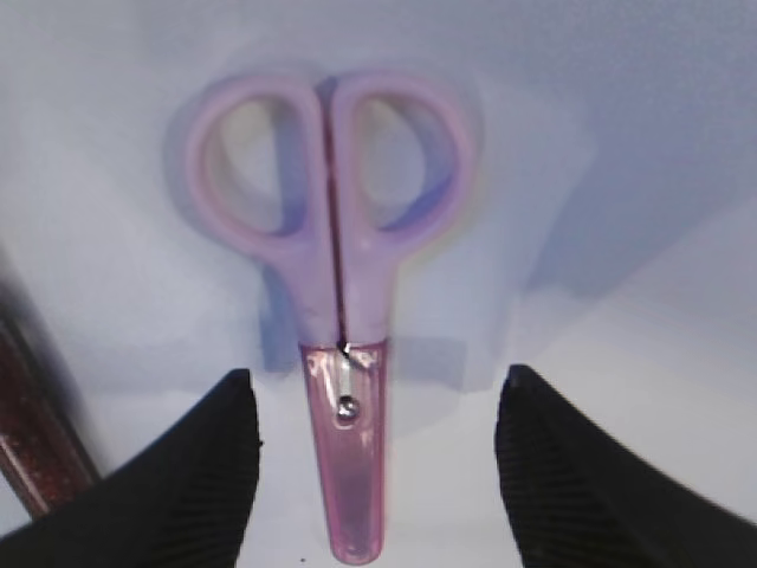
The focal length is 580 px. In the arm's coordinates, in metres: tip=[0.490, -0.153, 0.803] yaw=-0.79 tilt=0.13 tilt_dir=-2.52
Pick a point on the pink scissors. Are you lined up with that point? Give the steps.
Pink scissors: pixel (341, 356)
Spot straight below the gripper: (375, 365)
Offset right in the image ≈ -0.006 m
Offset up in the image ≈ 0.002 m
Image right, in the arm's axes = (cos(yaw), sin(yaw)) = (cos(-0.79), sin(-0.79)) = (0.704, -0.710)
Image up, in the arm's axes = (-sin(yaw), cos(yaw)) = (0.710, 0.704)
Move = offset right × image right + offset up × image up = -0.006 × (0.704, -0.710) + 0.002 × (0.710, 0.704) = (-0.003, 0.006) m
New position = tip + move = (0.490, -0.153) + (-0.003, 0.006) = (0.487, -0.147) m
Length of the move = √((-0.003)² + 0.006²) = 0.007 m
Lined up (within 0.02 m)? 0.007 < 0.02, so yes
